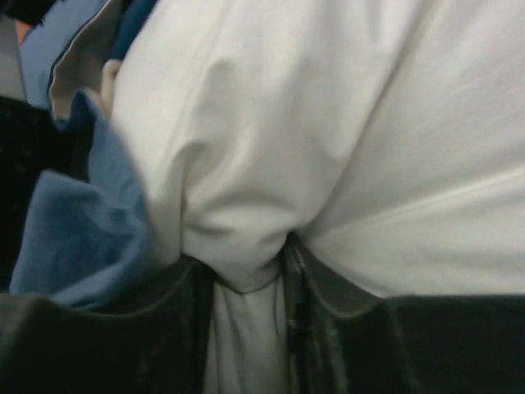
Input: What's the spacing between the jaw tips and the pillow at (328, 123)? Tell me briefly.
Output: My estimate: 6.6 cm.
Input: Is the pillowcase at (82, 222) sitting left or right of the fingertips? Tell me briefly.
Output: Left!
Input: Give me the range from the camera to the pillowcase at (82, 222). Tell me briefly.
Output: 9.8 cm from the camera.
